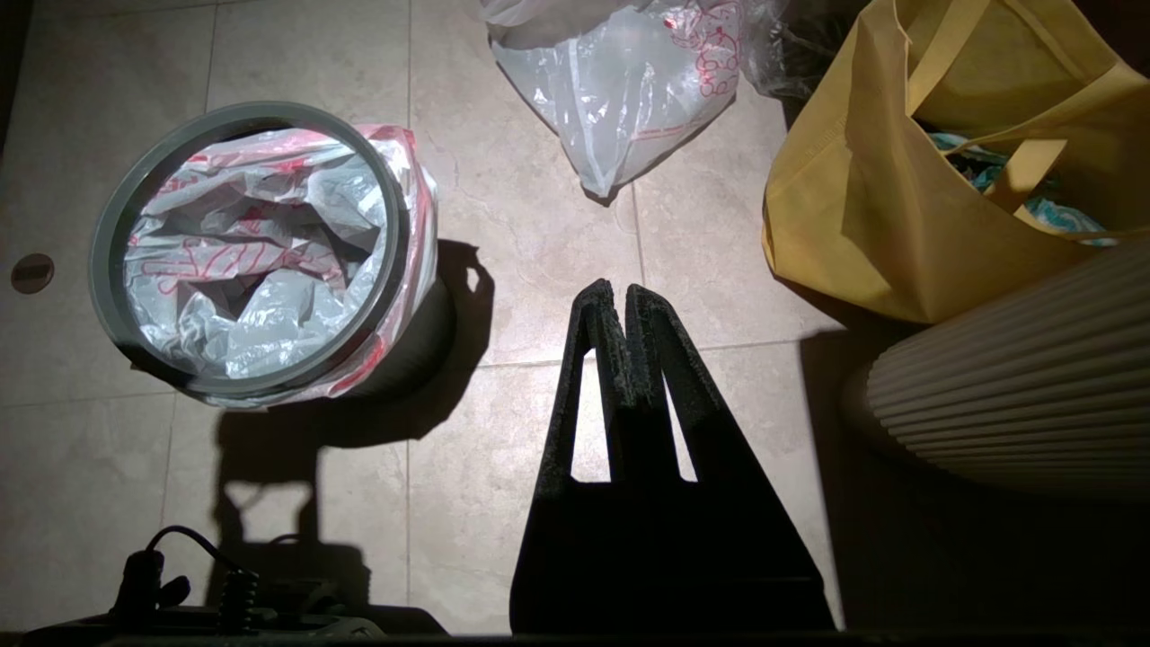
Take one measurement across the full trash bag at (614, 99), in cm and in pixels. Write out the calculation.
Physical span ~ 26.9 cm
Opposite edges: (523, 99), (732, 99)
Span in pixels = 732 - 523 = 209 px
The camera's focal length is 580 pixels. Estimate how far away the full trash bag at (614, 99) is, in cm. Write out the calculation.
Depth = focal length * physical span / span in pixels = 580 * 26.9 / 209 = 74.7 cm
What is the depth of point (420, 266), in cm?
47.5
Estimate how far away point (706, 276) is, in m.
0.72
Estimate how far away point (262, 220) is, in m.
0.52
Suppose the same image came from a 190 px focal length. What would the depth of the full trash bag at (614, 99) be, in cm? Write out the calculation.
Depth = focal length * physical span / span in pixels = 190 * 26.9 / 209 = 24.5 cm
